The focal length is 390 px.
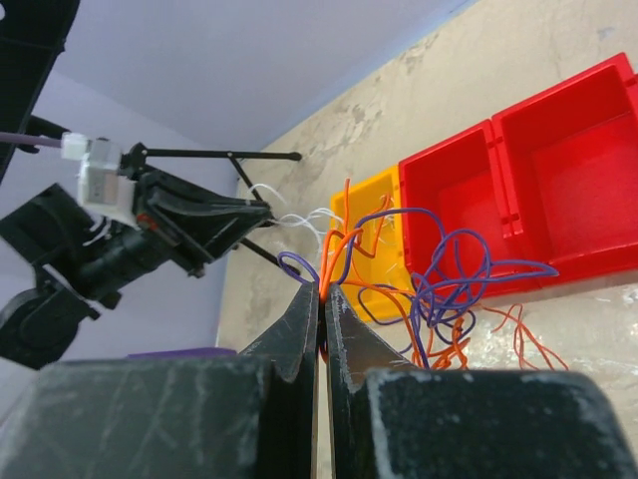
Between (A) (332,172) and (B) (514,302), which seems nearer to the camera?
(B) (514,302)

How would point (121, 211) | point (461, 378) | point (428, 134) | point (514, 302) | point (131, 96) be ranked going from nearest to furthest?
point (461, 378), point (121, 211), point (514, 302), point (428, 134), point (131, 96)

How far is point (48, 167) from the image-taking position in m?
0.74

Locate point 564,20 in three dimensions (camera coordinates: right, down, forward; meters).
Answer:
(0.290, -0.274, 0.472)

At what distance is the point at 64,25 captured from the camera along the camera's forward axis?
1.380ft

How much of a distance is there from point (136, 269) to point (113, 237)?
3.9 centimetres

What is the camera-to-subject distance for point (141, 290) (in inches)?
31.95

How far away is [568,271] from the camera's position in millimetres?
355

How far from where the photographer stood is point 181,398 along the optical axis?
3.1cm

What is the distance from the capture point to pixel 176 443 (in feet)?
0.10

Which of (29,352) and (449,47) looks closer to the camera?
(29,352)

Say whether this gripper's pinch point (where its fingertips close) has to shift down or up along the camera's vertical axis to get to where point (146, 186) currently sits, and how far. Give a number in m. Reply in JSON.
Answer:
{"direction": "up", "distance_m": 0.074}

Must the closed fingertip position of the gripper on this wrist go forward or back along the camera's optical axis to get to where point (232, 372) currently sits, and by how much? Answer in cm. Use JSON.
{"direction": "back", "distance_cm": 11.6}

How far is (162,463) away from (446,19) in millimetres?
734

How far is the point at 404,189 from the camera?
0.47m

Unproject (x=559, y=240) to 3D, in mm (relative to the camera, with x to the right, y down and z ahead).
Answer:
(239, -5, 400)

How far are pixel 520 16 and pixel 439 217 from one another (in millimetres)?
293

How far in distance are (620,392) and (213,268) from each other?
80.5cm

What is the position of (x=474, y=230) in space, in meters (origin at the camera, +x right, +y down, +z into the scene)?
(0.179, -0.019, 0.476)

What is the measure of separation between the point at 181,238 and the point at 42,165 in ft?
1.82

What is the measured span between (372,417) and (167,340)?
0.88 m

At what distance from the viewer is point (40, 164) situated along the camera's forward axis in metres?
0.73

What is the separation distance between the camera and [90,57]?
30.29 inches

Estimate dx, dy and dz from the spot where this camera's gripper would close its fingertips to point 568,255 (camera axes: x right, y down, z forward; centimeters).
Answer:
(22.1, -0.9, 20.4)

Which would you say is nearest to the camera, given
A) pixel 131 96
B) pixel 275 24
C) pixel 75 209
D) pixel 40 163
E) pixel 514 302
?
pixel 75 209

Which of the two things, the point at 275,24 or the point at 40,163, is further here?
the point at 40,163

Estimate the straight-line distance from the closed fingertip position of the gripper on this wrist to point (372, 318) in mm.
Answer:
380
